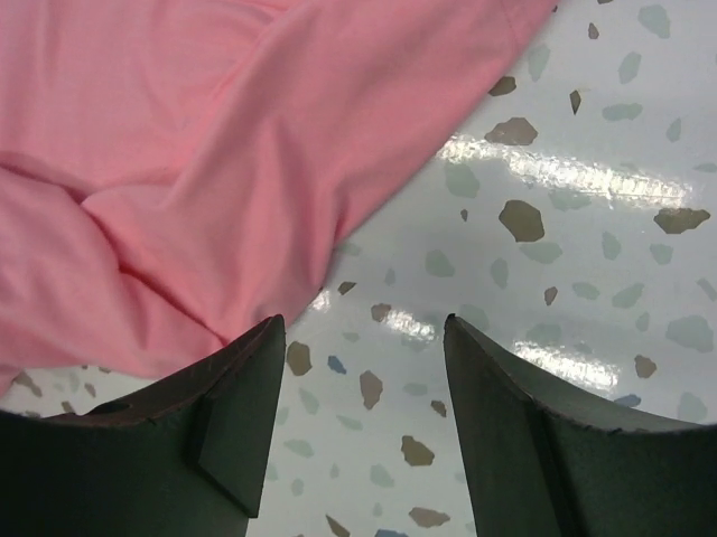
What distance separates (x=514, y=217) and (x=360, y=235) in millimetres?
71

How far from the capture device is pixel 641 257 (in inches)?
7.28

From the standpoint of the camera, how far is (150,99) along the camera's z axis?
22.2 cm

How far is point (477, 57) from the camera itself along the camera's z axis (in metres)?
0.180

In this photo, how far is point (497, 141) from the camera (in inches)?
7.44

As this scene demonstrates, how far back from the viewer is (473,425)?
112mm

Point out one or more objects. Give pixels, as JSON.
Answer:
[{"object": "pink cloth", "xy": [179, 168]}]

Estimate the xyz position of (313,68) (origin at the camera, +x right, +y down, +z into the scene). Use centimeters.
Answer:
(-2.3, -8.7, 18.4)

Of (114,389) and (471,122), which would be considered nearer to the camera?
(471,122)

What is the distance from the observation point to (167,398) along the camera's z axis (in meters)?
0.080

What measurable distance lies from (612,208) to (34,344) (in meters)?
0.281

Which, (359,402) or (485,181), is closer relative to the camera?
(485,181)

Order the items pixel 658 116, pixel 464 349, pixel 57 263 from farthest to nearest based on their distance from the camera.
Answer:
pixel 57 263 → pixel 658 116 → pixel 464 349

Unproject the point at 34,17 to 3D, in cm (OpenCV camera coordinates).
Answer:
(-17.4, -13.5, 22.8)

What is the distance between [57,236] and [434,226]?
0.184 metres

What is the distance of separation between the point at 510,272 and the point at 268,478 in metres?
0.177

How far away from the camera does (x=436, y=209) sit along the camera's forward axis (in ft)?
0.658

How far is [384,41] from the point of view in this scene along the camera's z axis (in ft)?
0.577
